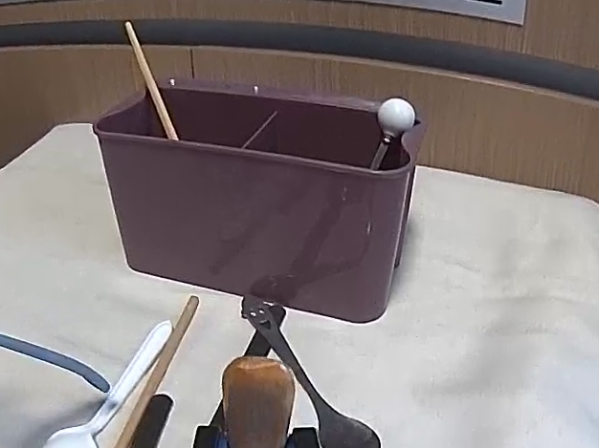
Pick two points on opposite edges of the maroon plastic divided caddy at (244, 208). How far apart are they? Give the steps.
Physical size ≈ 13.2 cm
Edges: (230, 294), (265, 91)
Size in pixels = √((265 − 230)² + (294 − 91)²) = 206 px
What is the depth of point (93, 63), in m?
0.555
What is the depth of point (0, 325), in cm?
35.9
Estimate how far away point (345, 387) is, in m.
0.312
